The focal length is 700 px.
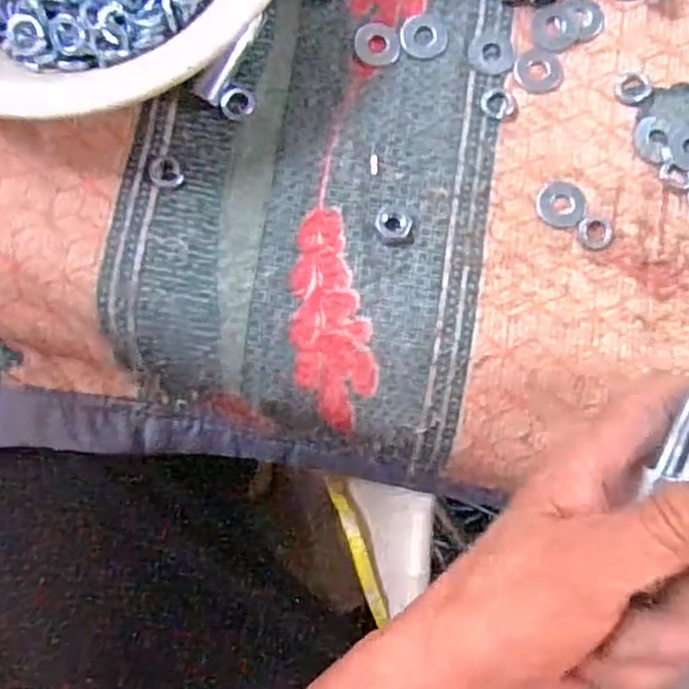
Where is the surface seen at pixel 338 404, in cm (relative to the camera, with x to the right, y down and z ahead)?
(-0.2, 2.3, 27.1)

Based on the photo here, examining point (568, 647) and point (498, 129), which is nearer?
point (568, 647)

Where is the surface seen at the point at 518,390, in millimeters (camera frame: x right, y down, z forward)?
(65, 17, 263)

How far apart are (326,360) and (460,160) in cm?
9.4

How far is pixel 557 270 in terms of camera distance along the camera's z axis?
10.39 inches

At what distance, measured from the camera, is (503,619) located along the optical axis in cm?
21.3

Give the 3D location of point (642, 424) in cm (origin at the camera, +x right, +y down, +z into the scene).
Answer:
(10.1, 2.7, 23.6)

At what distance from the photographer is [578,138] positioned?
272 mm

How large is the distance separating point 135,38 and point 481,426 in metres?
0.190

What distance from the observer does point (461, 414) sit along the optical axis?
10.55 inches

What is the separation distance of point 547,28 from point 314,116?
100mm

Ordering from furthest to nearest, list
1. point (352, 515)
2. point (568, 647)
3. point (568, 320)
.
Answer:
1. point (352, 515)
2. point (568, 320)
3. point (568, 647)

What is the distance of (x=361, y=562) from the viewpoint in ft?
1.327

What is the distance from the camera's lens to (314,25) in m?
0.275

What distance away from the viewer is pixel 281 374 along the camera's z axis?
0.268 metres

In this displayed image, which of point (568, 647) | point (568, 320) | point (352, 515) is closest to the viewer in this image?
point (568, 647)

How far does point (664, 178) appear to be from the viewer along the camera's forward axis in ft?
0.883

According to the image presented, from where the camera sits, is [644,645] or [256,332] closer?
[644,645]

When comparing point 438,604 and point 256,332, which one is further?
point 256,332

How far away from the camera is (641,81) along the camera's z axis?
10.70 inches

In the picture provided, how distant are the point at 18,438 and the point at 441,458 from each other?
0.557 feet

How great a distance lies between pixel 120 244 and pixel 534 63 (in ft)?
0.576

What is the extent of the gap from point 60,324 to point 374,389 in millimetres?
123
